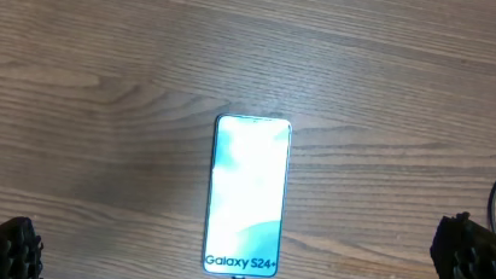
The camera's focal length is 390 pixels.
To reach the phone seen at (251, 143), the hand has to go right.
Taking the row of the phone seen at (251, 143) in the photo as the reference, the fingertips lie below it.
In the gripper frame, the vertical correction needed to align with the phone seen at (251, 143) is 137 millimetres down.
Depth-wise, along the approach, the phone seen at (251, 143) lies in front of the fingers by 264 millimetres.
